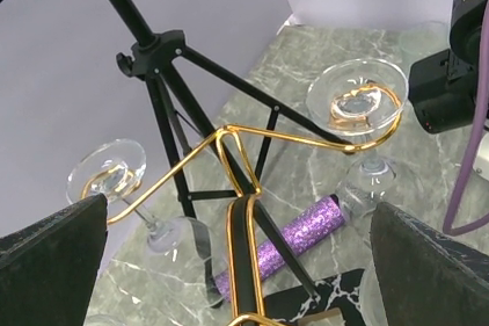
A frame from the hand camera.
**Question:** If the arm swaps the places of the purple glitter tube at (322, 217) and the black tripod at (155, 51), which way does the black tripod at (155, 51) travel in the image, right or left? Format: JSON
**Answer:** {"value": "right"}

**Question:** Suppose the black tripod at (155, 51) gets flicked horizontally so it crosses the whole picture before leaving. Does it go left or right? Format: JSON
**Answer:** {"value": "right"}

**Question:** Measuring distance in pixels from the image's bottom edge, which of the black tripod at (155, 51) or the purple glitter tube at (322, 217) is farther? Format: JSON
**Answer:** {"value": "the black tripod"}

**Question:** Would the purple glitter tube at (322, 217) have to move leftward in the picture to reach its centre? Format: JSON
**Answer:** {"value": "yes"}

